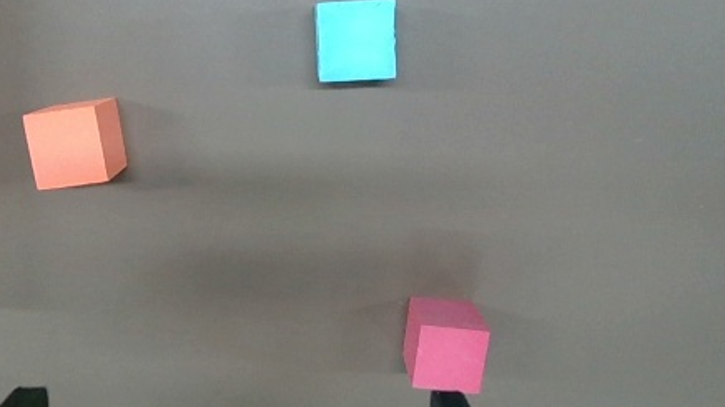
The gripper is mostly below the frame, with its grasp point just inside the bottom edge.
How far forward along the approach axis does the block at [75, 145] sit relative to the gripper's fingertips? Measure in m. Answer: 0.353
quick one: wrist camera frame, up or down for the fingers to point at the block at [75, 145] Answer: up
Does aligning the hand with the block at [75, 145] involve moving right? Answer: no
